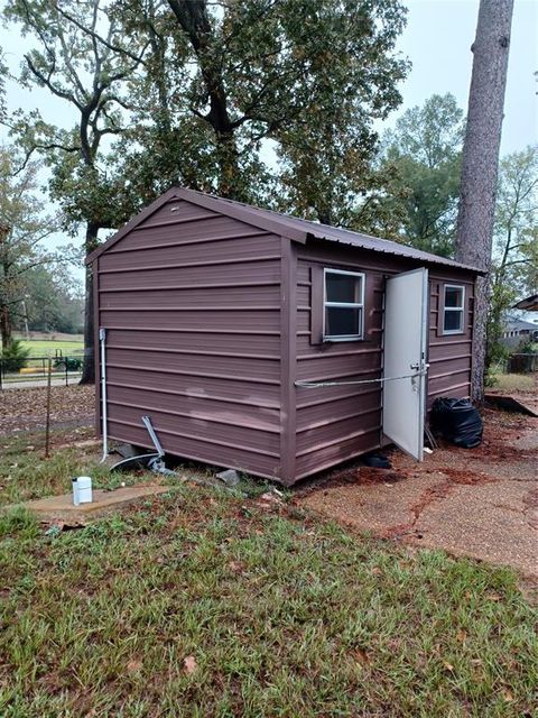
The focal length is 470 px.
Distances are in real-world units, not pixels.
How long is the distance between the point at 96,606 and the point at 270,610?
841 mm

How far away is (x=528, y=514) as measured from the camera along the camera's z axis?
3.72m

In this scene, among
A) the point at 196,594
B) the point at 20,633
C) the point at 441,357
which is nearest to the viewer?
the point at 20,633

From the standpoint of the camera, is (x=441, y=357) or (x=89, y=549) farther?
(x=441, y=357)

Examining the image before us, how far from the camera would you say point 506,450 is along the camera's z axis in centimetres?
585

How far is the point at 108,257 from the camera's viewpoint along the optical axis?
19.8 feet

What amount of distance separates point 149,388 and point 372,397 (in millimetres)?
2586

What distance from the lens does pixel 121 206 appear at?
10.6 m

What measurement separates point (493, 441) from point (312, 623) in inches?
196

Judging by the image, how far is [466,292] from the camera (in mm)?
7289

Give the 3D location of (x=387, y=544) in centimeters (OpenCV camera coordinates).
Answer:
(79, 124, 315)

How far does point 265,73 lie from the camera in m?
9.45

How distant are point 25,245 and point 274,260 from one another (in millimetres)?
18825

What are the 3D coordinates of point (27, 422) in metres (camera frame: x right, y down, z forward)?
(-4.17, 1.09, 8.15)

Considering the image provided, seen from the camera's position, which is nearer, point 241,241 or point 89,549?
point 89,549

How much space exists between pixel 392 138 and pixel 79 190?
19.1 metres

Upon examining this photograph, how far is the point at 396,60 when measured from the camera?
405 inches

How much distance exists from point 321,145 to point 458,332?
5694 millimetres

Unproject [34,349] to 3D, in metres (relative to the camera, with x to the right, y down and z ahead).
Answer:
(-12.06, -0.49, 24.23)

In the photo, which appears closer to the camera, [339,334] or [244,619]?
[244,619]

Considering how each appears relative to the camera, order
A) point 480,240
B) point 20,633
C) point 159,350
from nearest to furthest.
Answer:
point 20,633 → point 159,350 → point 480,240

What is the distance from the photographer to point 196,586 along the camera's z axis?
2469mm

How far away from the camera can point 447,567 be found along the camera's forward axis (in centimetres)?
280
